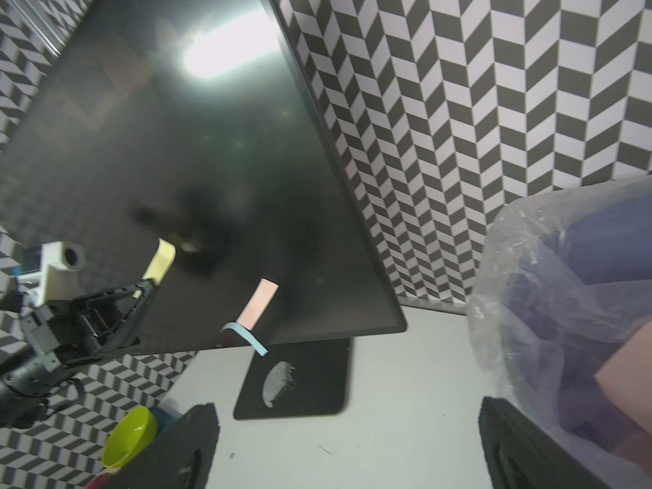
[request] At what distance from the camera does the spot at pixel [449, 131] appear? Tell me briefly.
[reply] Roughly 0.340 metres from the viewpoint.
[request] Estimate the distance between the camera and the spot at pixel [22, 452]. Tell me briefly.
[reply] Estimated at 0.526 metres.
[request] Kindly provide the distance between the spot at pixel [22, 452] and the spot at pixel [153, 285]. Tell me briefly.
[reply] Just about 0.547 metres.
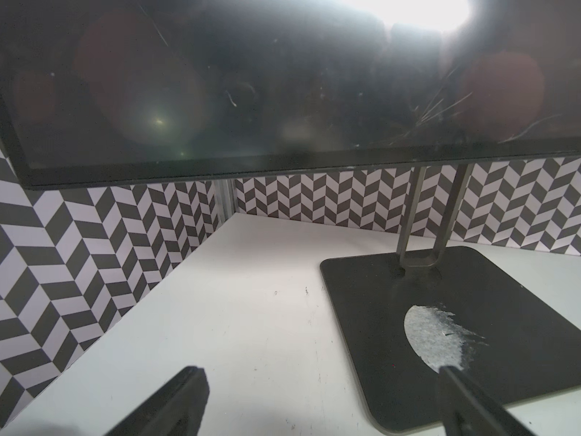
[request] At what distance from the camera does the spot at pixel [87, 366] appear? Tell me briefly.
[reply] Roughly 0.238 metres from the viewpoint.
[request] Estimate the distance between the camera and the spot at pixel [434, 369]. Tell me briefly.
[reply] Estimated at 0.211 metres.
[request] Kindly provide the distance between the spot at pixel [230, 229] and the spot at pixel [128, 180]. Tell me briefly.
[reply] Just about 0.334 metres.
